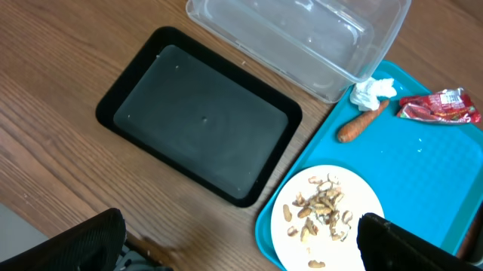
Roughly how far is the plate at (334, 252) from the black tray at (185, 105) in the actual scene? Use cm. 33.4 centimeters.
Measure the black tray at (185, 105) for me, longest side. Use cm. 27.4 centimeters.
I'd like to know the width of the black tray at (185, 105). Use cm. 19.1 centimeters.
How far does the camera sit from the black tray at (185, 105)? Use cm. 40.0 centimeters.
